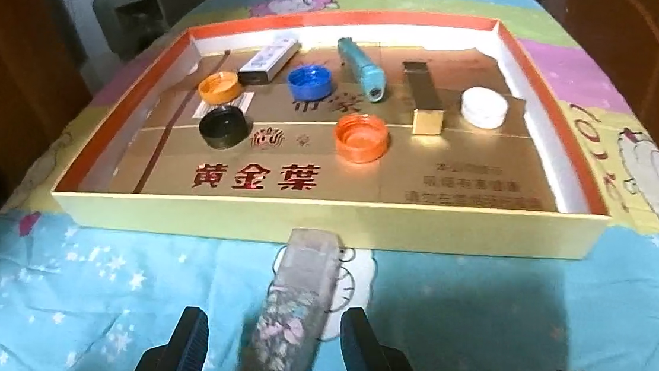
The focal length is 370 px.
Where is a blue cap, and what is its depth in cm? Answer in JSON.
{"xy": [311, 83], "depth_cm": 23.8}
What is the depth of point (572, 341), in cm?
11.4
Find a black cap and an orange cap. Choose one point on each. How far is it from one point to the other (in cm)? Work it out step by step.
Black cap: pixel (225, 126), depth ≈ 22.3 cm
Orange cap: pixel (360, 135), depth ≈ 20.4 cm
Offset in the image plane ≈ 8.1 cm
Depth offset = 22.3 - 20.4 = 1.9 cm
Straight-line distance = sqrt(offset in the image plane^2 + depth offset^2) = sqrt(8.1^2 + 1.9^2) = 8.3 cm
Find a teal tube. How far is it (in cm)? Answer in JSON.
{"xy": [371, 78], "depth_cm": 21.2}
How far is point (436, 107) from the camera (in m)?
0.19
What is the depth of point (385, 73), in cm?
25.2
